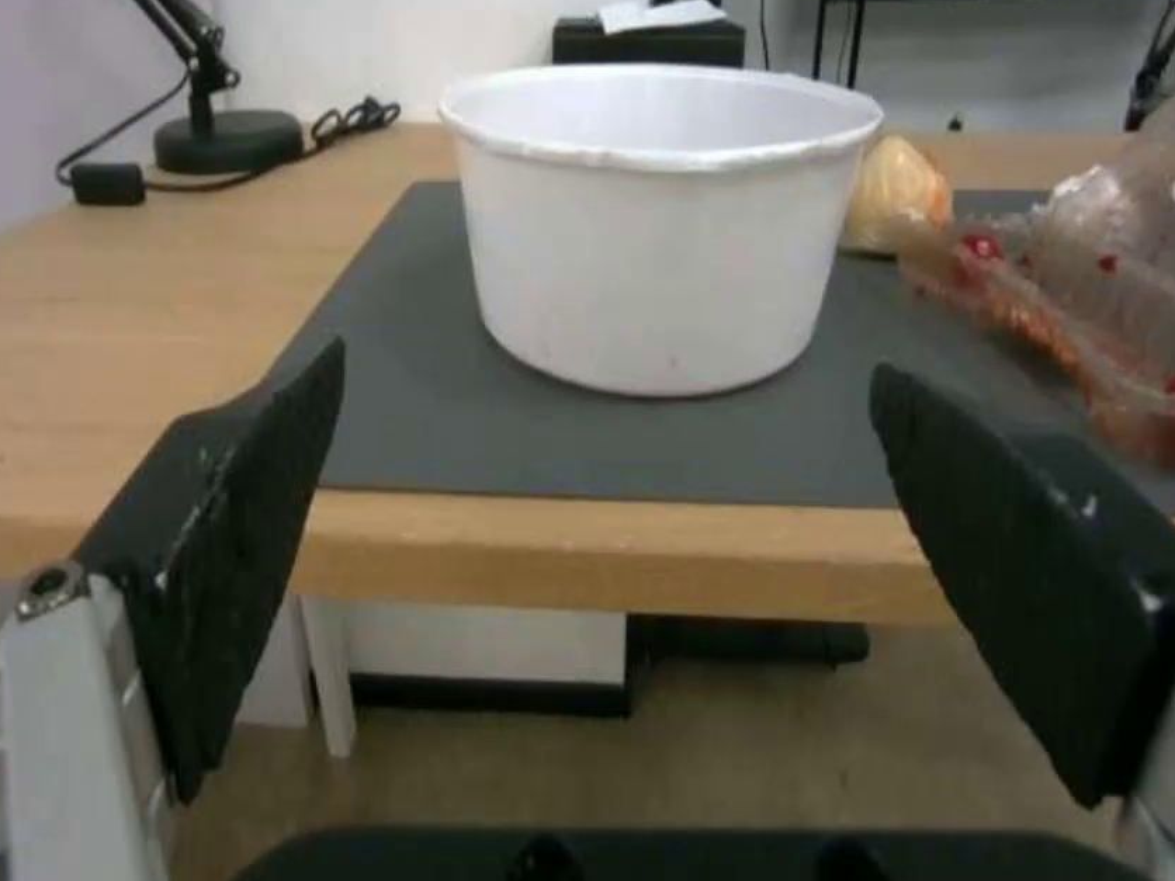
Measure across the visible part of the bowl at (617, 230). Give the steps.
True span ~ 18.2 cm
Edges: (465, 230), (842, 230)
Apparent span = 842 - 465 = 377 px
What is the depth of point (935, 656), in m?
1.272
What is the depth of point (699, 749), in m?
1.132
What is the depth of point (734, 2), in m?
2.715
